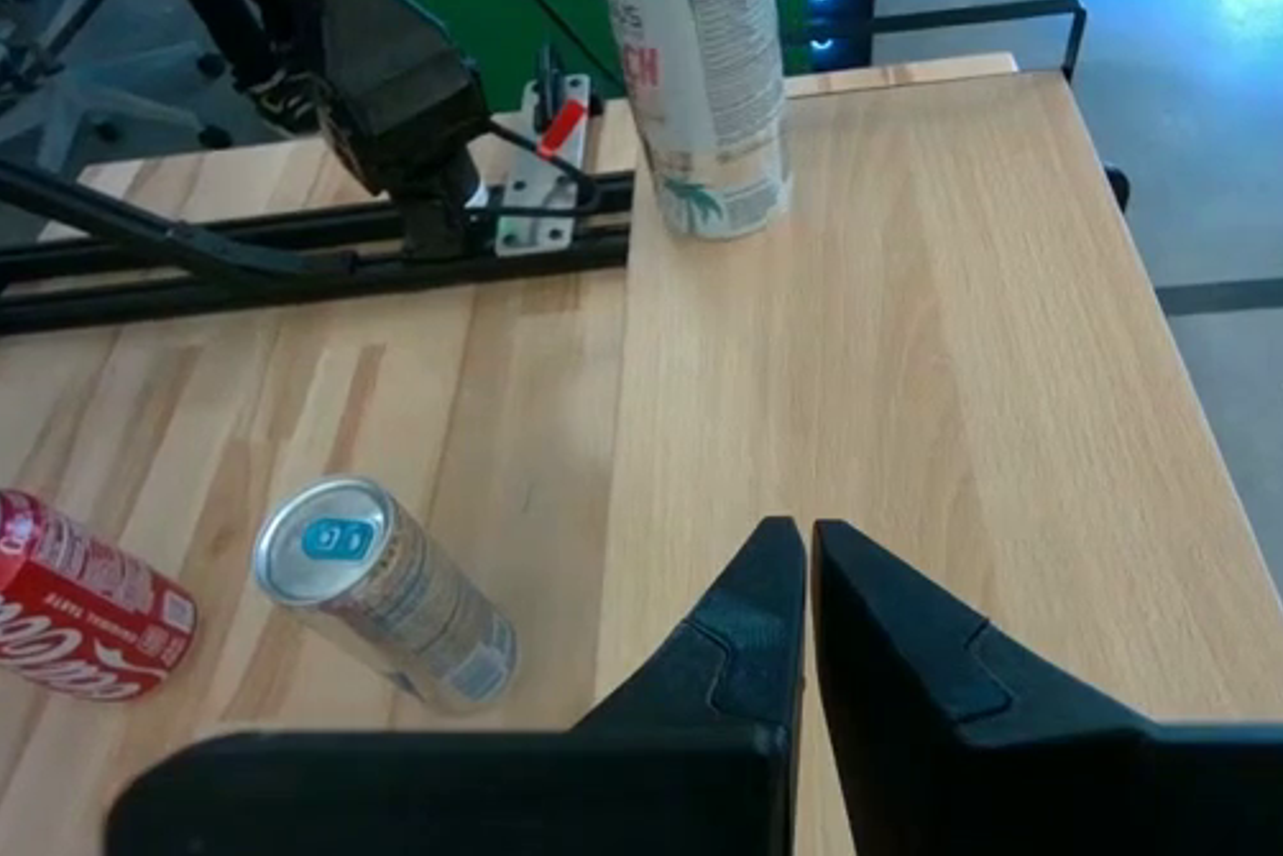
[request] Suppose the white canned beverage at column 351, row 565 and the red Coca-Cola can at column 49, row 604 swapped positions. From the camera's view, which side of the red Coca-Cola can at column 49, row 604 would the white canned beverage at column 351, row 565 sit on, left or right?
[reply] left
[request] Turn this picture upside down. Is the white canned beverage at column 351, row 565 then on the left or right of the red Coca-Cola can at column 49, row 604?
[reply] left
